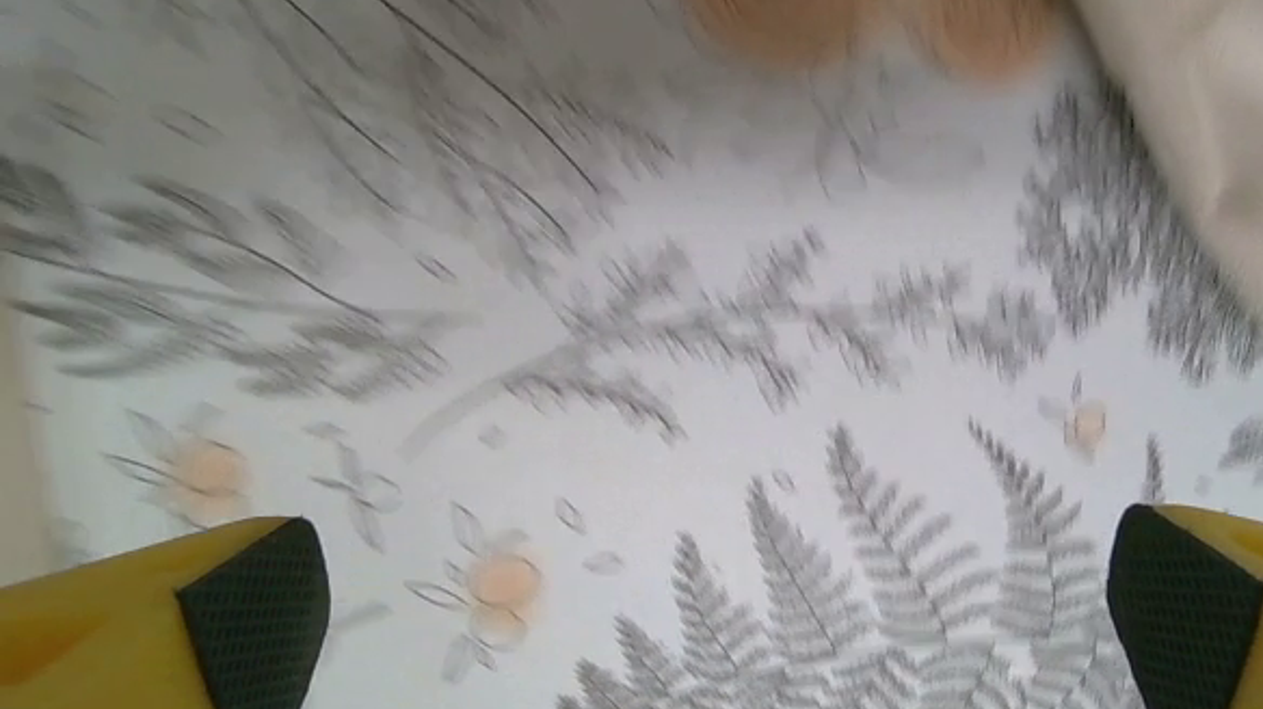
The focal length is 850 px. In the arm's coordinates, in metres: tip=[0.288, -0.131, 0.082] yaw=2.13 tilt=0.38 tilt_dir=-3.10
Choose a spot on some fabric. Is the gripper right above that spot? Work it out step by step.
Fabric: pixel (714, 400)
Spot straight below the gripper: (643, 376)
Gap right in the image ≈ 0.014 m
Gap up in the image ≈ -0.006 m
Image right, in the arm's axes = (cos(yaw), sin(yaw)) = (cos(2.13), sin(2.13)) = (-0.531, 0.848)
Image up, in the arm's axes = (-sin(yaw), cos(yaw)) = (-0.848, -0.531)
Move = gap right * image right + gap up * image up = 0.014 * (-0.531, 0.848) + (-0.006) * (-0.848, -0.531) = (-0.002, 0.015) m
Target = tip + move = (0.288, -0.131) + (-0.002, 0.015) = (0.286, -0.116) m
Length of the move = sqrt((-0.002)^2 + 0.015^2) = 0.015 m
Lined up (within 0.02 m)? 0.015 < 0.02, so yes
